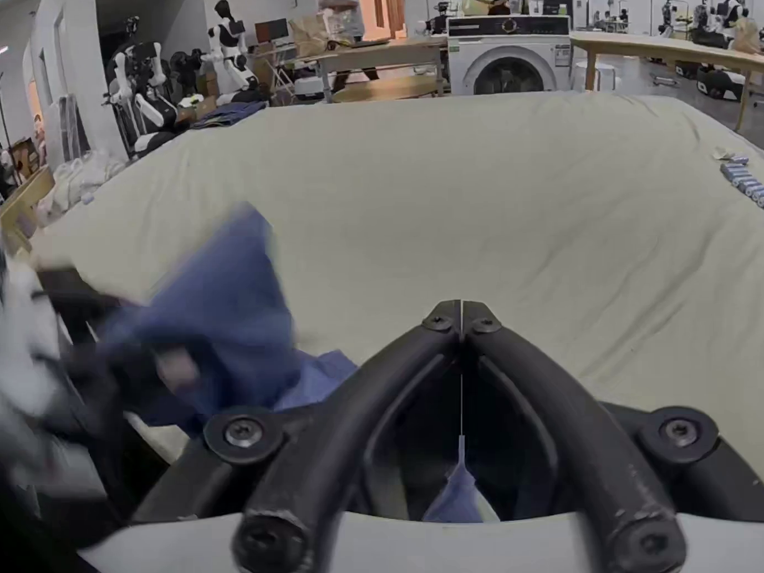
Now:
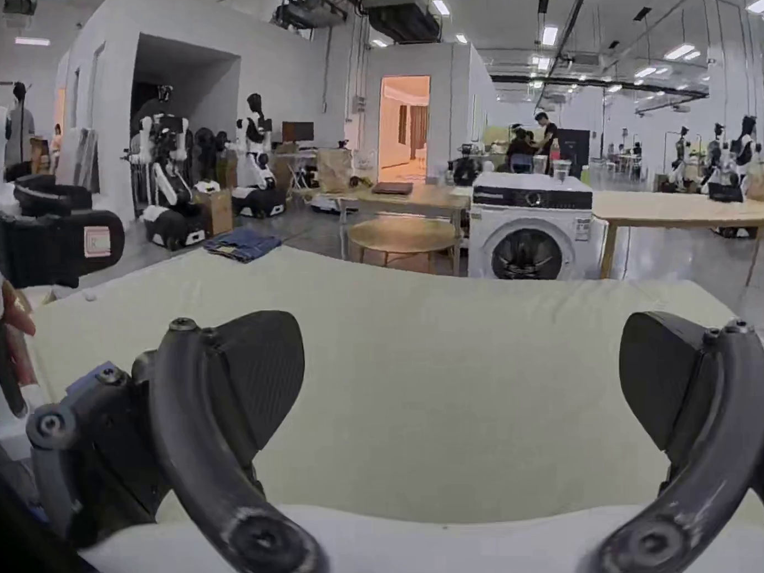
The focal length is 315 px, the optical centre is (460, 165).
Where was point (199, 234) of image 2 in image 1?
hidden
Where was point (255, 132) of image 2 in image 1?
[228, 37]
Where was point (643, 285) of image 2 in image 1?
[625, 95]
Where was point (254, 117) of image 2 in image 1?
[225, 23]
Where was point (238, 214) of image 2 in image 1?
hidden
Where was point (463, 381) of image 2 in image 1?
[444, 157]
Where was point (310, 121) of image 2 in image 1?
[282, 18]
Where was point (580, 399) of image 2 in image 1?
[565, 163]
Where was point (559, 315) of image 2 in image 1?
[539, 111]
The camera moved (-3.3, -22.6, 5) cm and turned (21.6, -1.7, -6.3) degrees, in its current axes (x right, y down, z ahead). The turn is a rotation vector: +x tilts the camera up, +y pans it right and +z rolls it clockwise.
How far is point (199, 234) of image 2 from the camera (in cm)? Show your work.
Same point in image 1: hidden, so can't triangulate
Estimated depth ≈ 233.2 cm
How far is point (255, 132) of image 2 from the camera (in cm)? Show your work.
Same point in image 1: (228, 37)
Lens distortion: too large to triangulate
Estimated depth ≈ 338.3 cm
